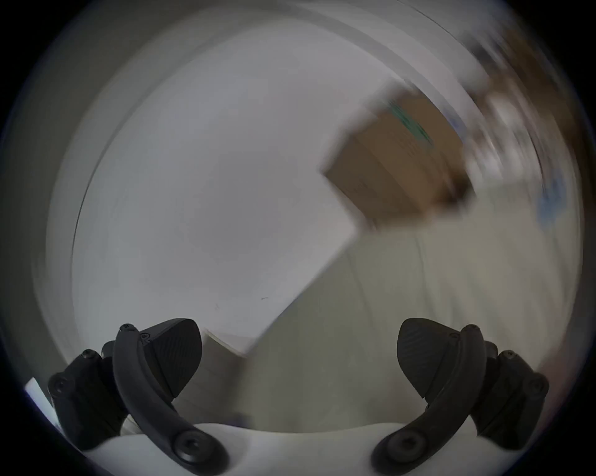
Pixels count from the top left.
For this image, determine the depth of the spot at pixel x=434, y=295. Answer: 31.2 centimetres
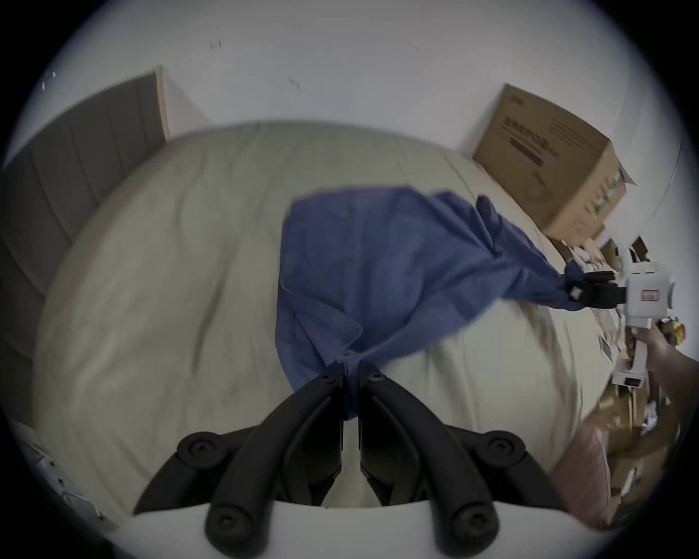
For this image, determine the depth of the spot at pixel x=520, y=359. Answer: 22.6 centimetres
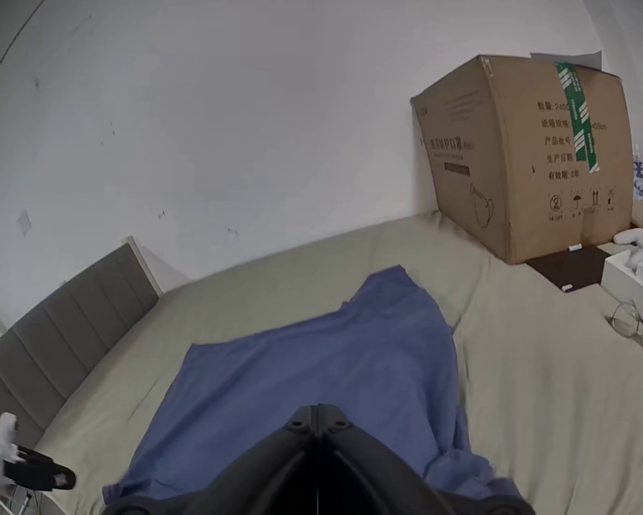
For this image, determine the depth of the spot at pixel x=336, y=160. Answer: 108.6 centimetres
